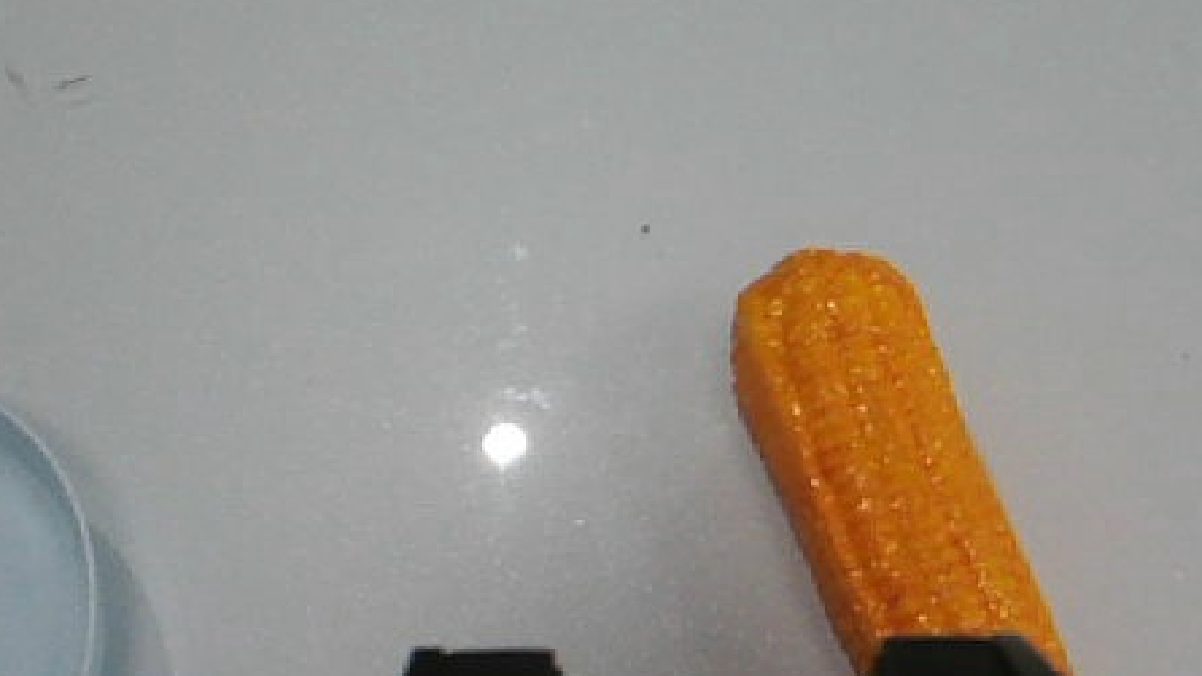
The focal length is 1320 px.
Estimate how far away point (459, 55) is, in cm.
41.0
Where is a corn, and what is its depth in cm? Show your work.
Location: (852, 418)
Edge pixels: (792, 521), (974, 445)
Apparent size = √((974 - 792)² + (521 - 445)²) = 197 px
True size ≈ 4.2 cm
Distance = focal length · true size / apparent size = 1320 · 4.2 / 197 = 28.1 cm
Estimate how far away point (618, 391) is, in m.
0.339
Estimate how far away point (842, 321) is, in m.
0.291
